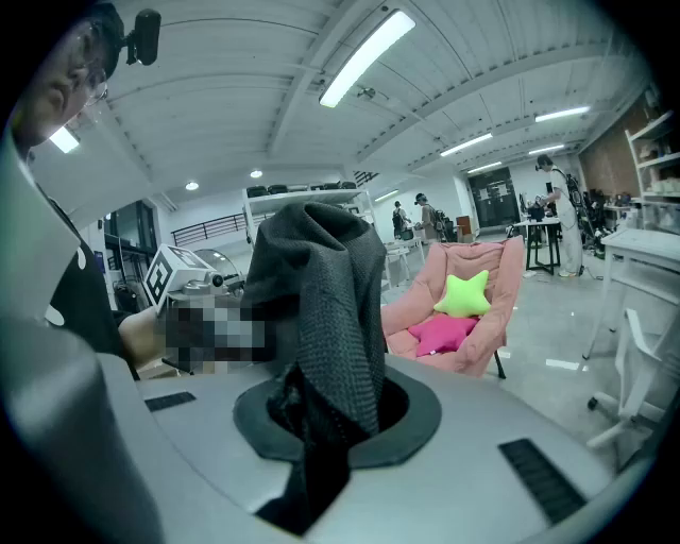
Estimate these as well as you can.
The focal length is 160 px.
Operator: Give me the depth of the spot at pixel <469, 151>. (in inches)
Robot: 127.8 inches.
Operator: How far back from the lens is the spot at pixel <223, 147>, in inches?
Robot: 67.6 inches.
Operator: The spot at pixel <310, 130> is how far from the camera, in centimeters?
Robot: 209.3 centimeters.
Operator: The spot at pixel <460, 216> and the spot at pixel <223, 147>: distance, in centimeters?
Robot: 599.9 centimeters.
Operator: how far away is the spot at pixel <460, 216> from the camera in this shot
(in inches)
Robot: 165.1 inches.
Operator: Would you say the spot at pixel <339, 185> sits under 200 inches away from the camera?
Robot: Yes.
